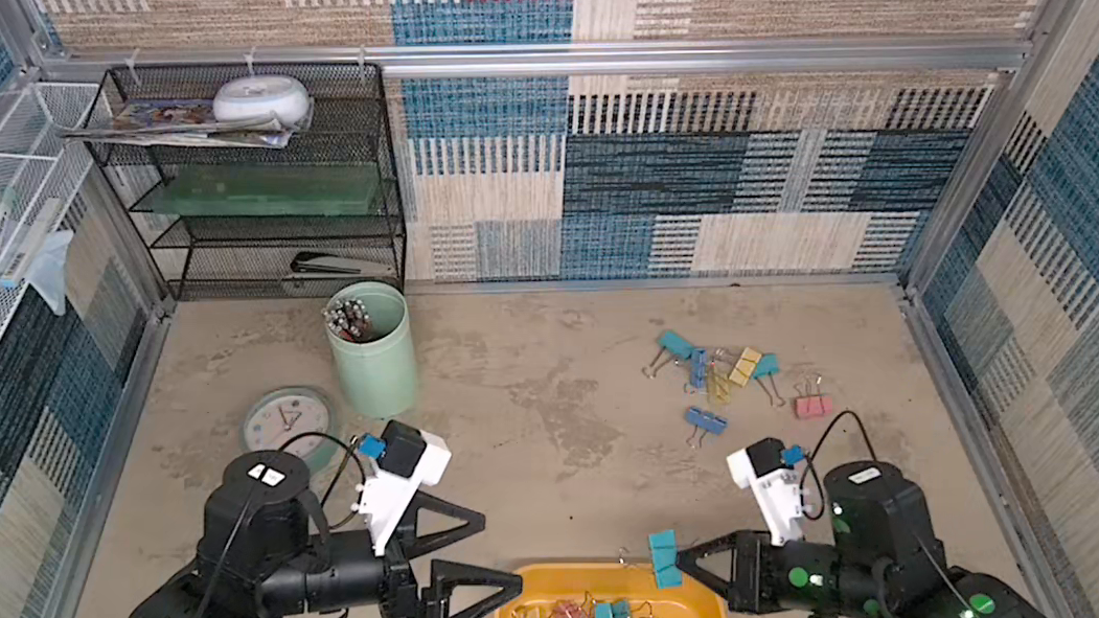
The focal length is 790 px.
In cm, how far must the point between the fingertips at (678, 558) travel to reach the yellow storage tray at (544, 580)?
22.3
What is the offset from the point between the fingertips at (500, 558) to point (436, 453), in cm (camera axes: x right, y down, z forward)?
-4.6, -9.1, -5.6
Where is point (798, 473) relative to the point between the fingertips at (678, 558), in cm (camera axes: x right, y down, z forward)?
9.4, -8.8, -5.3
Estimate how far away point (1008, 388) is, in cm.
105.7
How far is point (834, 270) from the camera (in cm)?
126.6
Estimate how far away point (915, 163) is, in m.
1.112
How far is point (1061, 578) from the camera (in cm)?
96.6
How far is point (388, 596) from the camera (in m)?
0.562
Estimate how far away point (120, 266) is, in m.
1.169
